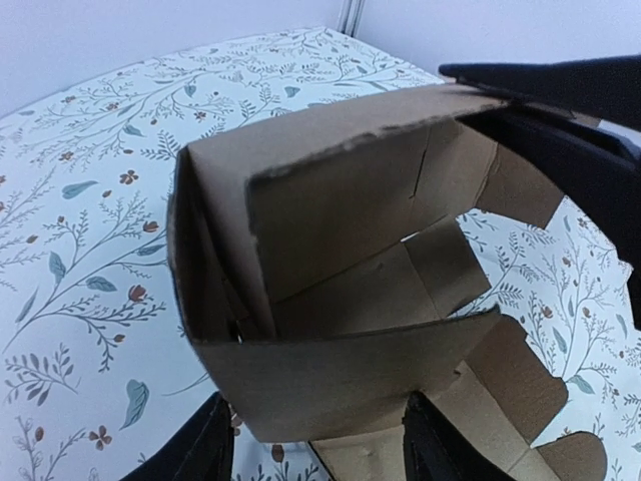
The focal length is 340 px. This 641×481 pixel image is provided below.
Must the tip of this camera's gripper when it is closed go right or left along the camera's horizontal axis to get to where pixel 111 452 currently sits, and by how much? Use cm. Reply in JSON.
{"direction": "left", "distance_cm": 10.3}

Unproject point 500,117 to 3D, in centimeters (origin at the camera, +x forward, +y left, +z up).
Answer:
(7.5, -4.6, 3.0)

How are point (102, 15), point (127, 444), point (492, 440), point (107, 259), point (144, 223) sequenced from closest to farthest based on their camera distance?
1. point (127, 444)
2. point (492, 440)
3. point (107, 259)
4. point (144, 223)
5. point (102, 15)

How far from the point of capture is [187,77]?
368 mm

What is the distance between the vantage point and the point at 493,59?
475mm

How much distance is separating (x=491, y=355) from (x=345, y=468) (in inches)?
4.80

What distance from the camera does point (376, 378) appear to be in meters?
0.076

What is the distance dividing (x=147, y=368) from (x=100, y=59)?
1.311 feet

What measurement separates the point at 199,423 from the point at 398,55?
0.688 metres

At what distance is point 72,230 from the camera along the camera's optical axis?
0.663 ft

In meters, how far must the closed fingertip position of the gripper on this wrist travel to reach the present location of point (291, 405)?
0.015

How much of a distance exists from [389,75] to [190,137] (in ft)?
1.064

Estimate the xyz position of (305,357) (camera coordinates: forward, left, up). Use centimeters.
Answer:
(6.0, 0.2, -2.2)

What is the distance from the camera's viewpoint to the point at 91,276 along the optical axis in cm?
18.4

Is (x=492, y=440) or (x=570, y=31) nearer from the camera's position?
(x=492, y=440)

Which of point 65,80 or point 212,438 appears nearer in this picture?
point 212,438

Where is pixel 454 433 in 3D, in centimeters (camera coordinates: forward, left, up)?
(6.8, -3.3, -4.7)

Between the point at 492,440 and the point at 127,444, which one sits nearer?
the point at 127,444

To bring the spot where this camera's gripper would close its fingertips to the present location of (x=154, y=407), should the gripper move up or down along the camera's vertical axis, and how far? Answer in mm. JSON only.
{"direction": "down", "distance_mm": 35}

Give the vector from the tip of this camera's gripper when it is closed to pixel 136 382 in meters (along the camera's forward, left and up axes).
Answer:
(0.059, 0.096, -0.025)

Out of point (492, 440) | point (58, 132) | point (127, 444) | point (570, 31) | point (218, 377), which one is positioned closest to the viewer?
point (218, 377)

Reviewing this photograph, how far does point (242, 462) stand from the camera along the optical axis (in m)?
0.138

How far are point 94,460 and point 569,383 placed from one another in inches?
12.02

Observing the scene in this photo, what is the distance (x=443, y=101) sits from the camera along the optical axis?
7.1 centimetres

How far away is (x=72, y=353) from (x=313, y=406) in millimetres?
153

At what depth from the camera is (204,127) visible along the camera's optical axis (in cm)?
30.2

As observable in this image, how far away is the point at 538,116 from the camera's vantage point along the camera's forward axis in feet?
0.238
